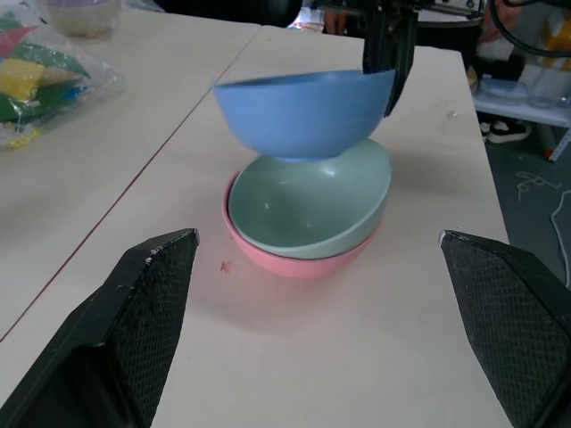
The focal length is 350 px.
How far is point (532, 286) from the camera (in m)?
0.066
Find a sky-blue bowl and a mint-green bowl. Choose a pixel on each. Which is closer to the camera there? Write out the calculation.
Sky-blue bowl: at (312, 116), depth ≈ 20.9 cm
Mint-green bowl: at (306, 209), depth ≈ 31.7 cm
Depths: 20.9 < 31.7
Closer to the camera: sky-blue bowl
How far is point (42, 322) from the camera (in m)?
0.253
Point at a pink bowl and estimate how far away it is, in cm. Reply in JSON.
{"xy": [290, 267], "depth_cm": 24.8}
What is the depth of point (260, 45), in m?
0.611
